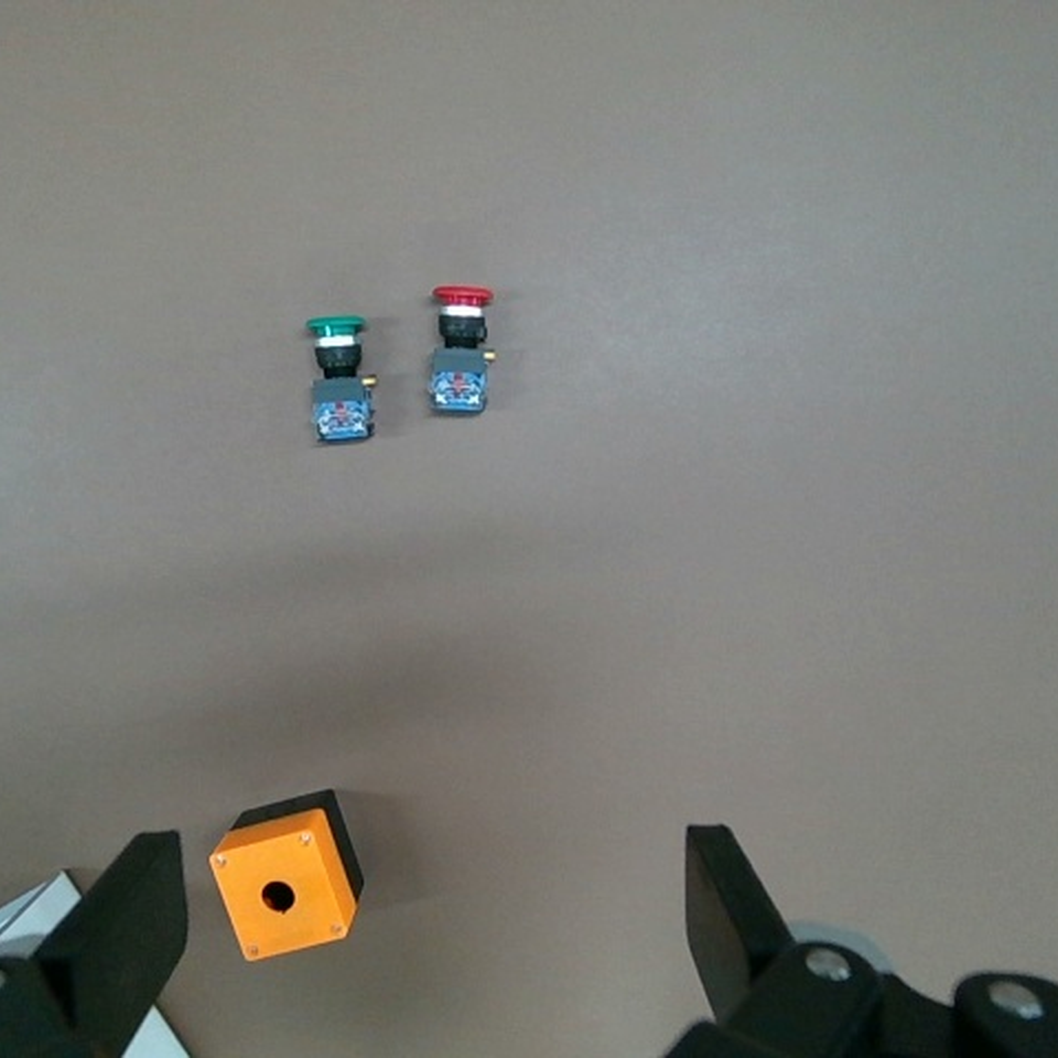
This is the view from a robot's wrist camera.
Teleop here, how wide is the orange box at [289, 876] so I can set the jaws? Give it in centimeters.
I'd estimate 8.8 centimeters.
